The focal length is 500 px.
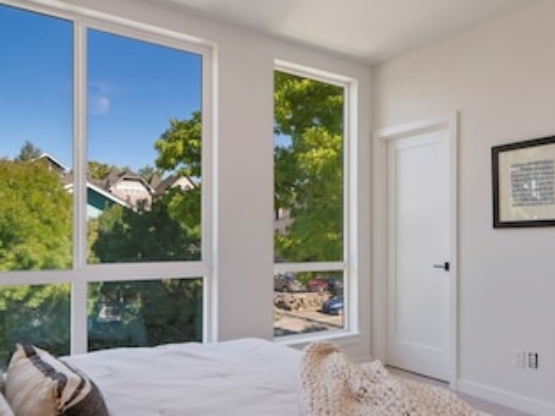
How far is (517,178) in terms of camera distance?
337 centimetres

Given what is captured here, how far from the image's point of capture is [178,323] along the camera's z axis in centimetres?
361

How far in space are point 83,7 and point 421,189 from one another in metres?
2.77

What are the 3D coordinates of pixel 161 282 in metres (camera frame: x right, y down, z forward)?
(-0.82, 0.54, 3.57)

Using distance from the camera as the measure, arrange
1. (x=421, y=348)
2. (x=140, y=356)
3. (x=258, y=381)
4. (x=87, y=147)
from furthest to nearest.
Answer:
(x=421, y=348)
(x=87, y=147)
(x=140, y=356)
(x=258, y=381)

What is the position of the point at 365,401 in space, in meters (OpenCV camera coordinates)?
(0.26, 0.58, 1.43)

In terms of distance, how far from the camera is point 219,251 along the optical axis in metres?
3.68

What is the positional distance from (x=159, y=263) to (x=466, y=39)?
2.79m

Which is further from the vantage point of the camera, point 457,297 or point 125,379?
point 457,297

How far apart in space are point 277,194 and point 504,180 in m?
1.71

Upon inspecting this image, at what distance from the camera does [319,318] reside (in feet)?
14.2

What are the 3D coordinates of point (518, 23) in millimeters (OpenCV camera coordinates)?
(1652, -1241, 3450)

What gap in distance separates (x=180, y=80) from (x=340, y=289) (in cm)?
221

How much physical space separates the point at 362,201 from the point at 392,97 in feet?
3.06

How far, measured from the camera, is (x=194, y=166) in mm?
3775

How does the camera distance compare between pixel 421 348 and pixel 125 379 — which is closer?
pixel 125 379

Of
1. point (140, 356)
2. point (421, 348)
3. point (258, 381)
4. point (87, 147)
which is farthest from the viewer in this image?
point (421, 348)

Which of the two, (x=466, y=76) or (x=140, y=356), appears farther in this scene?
(x=466, y=76)

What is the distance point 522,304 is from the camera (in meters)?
3.28

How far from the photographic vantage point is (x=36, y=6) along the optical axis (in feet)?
10.8

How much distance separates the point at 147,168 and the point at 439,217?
228 centimetres

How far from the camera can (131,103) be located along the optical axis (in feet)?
11.8

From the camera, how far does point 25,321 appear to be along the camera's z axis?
3.08 meters
